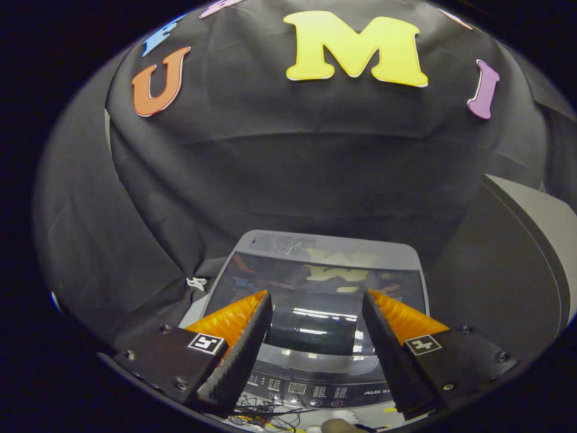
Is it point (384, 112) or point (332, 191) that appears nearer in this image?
point (384, 112)

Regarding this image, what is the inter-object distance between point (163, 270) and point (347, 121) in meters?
1.15

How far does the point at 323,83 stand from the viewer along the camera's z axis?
375 millimetres

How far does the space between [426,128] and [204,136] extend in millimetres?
669

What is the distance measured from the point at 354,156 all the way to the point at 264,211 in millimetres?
379

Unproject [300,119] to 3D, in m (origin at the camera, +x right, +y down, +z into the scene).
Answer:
(0.022, -0.295, 0.457)

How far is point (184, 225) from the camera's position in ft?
2.74

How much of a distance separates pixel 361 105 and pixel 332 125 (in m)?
0.10

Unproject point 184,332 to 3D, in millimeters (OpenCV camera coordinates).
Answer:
(-60, 68, 72)

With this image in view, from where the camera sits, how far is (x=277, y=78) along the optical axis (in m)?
0.38

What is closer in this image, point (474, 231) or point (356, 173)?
point (474, 231)

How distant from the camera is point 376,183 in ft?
1.78

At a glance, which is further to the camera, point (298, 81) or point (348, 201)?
point (348, 201)

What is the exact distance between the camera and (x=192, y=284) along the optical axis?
3.317ft

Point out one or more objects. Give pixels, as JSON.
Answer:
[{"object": "tall grey panel", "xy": [538, 252]}, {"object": "control panel", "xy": [316, 391]}, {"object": "small white tie", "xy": [196, 282]}, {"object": "grey top-loading washing machine", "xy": [322, 243]}]

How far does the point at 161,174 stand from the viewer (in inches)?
25.77

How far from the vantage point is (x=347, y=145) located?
482mm

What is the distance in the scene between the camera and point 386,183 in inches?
21.04
